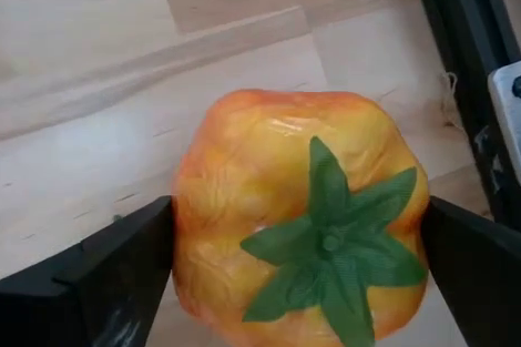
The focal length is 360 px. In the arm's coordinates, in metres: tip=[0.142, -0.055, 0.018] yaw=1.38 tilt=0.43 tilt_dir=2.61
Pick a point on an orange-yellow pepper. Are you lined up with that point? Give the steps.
Orange-yellow pepper: at (299, 216)
Spot straight below the gripper: (300, 212)
Gap right in the image ≈ -0.005 m
Gap up in the image ≈ 0.001 m
Image right, in the arm's axes = (cos(yaw), sin(yaw)) = (cos(1.38), sin(1.38)) = (0.190, 0.982)
Image up, in the arm's axes = (-sin(yaw), cos(yaw)) = (-0.982, 0.190)
Move = gap right * image right + gap up * image up = -0.005 * (0.190, 0.982) + 0.001 * (-0.982, 0.190) = (-0.002, -0.005) m
Target = tip + move = (0.142, -0.055) + (-0.002, -0.005) = (0.140, -0.060) m
Distance to move = sqrt((-0.002)^2 + (-0.005)^2) = 0.005 m
Lined up (within 0.02 m)? 0.005 < 0.02, so yes
